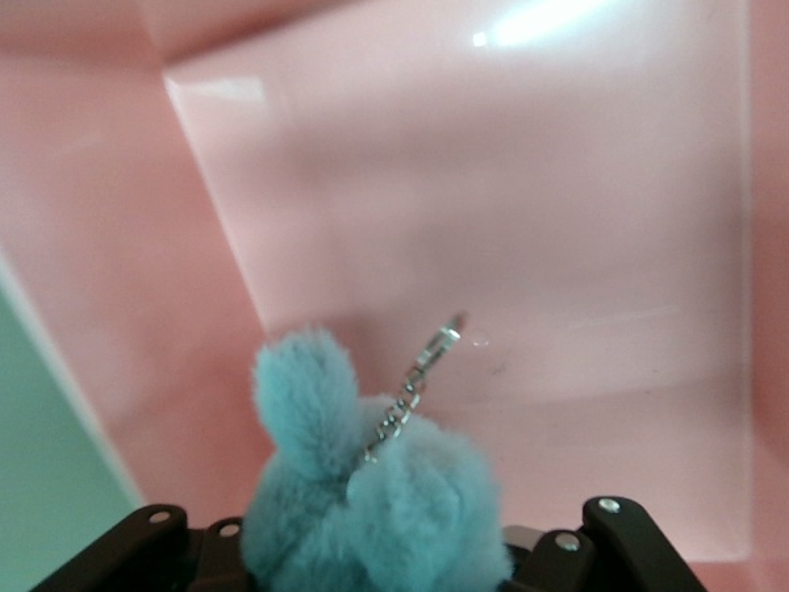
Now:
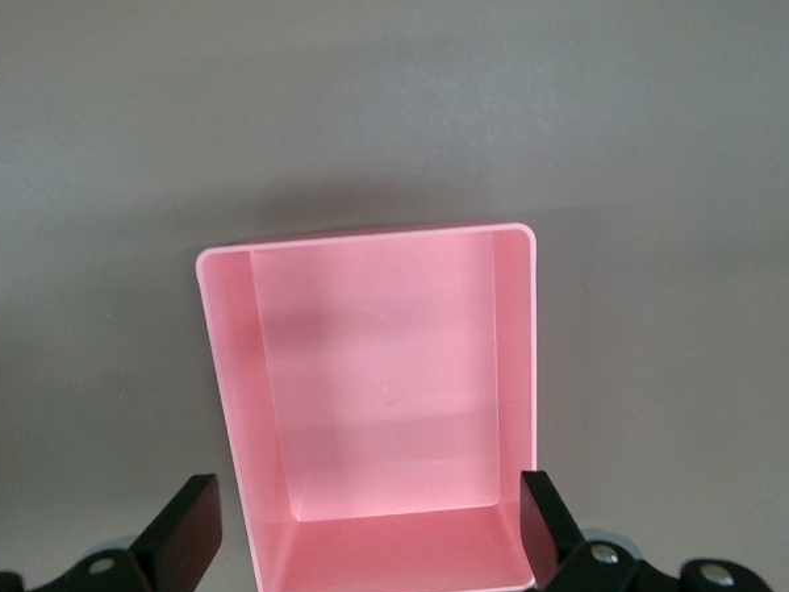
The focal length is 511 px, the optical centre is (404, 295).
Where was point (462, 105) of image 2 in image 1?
out of view
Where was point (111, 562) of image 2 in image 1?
on the gripper
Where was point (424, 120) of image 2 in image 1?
out of view
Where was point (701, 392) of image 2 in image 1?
out of view
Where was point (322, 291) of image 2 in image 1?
[327, 164]
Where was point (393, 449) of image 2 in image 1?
[512, 460]
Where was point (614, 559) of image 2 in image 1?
on the gripper
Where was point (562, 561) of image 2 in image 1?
on the gripper
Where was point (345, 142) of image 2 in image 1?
out of view
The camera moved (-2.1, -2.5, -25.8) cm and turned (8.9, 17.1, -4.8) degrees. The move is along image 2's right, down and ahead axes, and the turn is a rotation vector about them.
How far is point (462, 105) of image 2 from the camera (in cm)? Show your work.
Same point in image 1: out of view, so can't triangulate
Depth: about 42.3 cm
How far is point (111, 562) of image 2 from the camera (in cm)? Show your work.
Same point in image 1: it moves with the camera, so can't triangulate
Depth: about 10.4 cm
